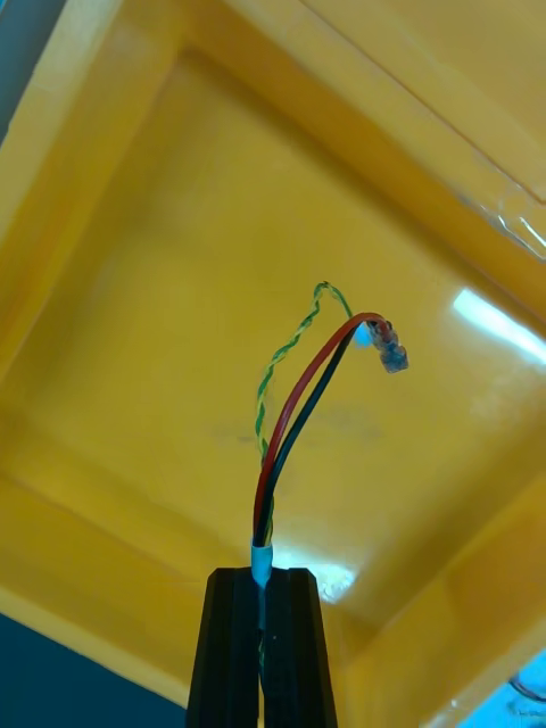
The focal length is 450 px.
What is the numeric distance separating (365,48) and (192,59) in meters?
0.095

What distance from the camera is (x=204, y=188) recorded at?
8.98 inches

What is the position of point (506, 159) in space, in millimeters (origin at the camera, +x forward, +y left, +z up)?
(163, -89, 75)

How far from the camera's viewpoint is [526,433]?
26.5 centimetres

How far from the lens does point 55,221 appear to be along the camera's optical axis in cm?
20.9

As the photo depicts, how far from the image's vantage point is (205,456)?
0.892 feet

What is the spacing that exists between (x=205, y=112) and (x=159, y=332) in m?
0.114

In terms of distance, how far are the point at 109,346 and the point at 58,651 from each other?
21.9cm

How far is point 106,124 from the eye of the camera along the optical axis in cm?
19.7

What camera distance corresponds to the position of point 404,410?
26.1 cm

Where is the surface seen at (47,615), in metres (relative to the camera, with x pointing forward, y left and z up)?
(0.234, 0.114, -0.133)

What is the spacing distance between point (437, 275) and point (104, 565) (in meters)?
0.258

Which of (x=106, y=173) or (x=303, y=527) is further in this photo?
(x=303, y=527)

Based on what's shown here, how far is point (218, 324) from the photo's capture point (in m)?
0.248

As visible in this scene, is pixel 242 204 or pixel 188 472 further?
pixel 188 472

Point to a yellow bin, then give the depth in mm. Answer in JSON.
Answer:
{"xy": [138, 342], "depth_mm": 252}

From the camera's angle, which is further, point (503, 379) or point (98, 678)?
point (98, 678)

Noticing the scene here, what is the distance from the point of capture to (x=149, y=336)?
0.251 m
